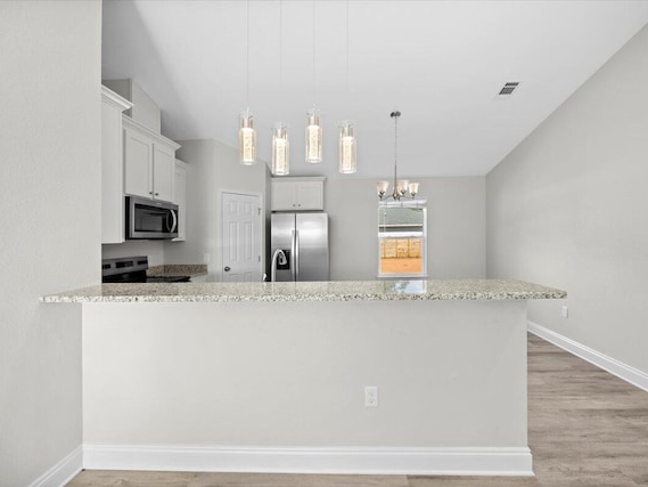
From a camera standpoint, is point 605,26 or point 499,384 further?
point 605,26

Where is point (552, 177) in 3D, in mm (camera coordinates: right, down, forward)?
(2576, -743, 4219)

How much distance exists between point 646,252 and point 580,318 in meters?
1.11

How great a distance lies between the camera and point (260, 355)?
198cm

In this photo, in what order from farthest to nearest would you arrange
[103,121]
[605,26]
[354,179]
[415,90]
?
[354,179]
[415,90]
[605,26]
[103,121]

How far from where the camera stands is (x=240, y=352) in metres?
1.98

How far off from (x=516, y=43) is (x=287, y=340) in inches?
119

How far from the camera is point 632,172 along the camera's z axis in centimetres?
306

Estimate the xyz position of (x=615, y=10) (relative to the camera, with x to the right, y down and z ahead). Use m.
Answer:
(2.19, -1.75, 2.81)

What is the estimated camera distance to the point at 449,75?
3510 mm

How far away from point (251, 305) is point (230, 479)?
86 centimetres

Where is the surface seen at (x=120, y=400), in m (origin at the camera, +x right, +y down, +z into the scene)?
(-1.07, 0.82, 2.01)

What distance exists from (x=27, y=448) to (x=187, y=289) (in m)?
0.94

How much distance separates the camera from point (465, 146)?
5.00 meters

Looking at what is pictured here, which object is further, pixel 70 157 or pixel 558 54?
pixel 558 54

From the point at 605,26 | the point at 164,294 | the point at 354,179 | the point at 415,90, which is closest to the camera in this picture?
the point at 164,294

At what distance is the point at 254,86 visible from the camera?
11.7 ft

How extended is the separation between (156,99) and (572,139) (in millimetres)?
4185

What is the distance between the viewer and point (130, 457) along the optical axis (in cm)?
200

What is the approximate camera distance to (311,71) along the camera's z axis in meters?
3.40

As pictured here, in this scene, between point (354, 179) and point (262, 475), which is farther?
point (354, 179)

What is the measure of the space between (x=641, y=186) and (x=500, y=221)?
253 centimetres

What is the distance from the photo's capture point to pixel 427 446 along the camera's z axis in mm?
1929
